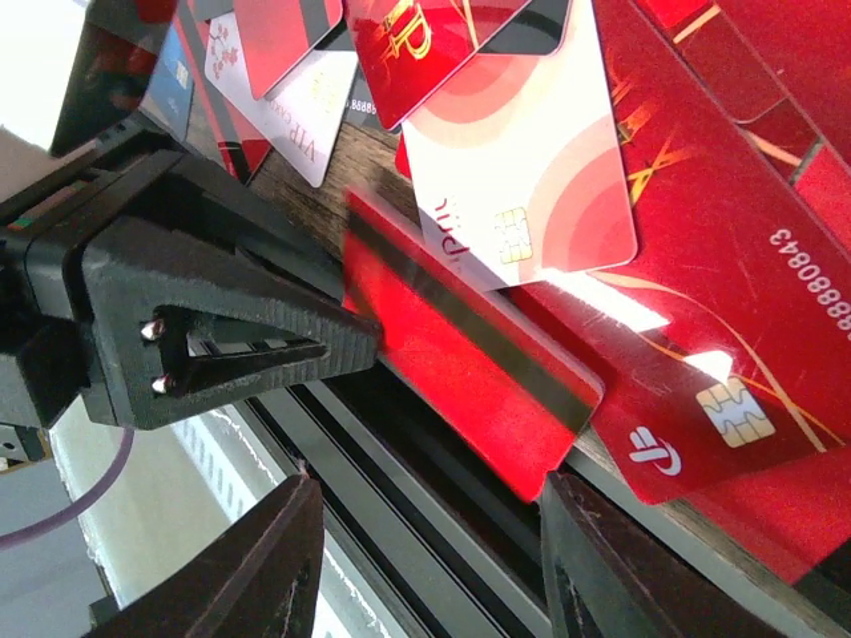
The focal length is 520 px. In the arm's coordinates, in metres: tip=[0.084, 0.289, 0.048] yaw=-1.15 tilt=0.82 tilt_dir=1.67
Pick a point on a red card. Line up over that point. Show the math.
Red card: at (412, 43)
Where the gripper would land: (545, 444)
Error right in the picture ≈ -0.037 m
Error up in the picture ≈ 0.093 m
Picture right, in the arm's axes = (cos(yaw), sin(yaw)) = (cos(-1.15), sin(-1.15)) = (0.408, -0.913)
Picture up, in the arm's axes = (-sin(yaw), cos(yaw)) = (0.913, 0.408)
Move = error right × picture right + error up × picture up = -0.037 × (0.408, -0.913) + 0.093 × (0.913, 0.408) = (0.070, 0.072) m
Target = tip + move = (0.084, 0.289) + (0.070, 0.072) = (0.154, 0.361) m
Length of the move = √(0.070² + 0.072²) = 0.100 m
Lined up already (within 0.02 m)? 0.100 ≥ 0.02, so no
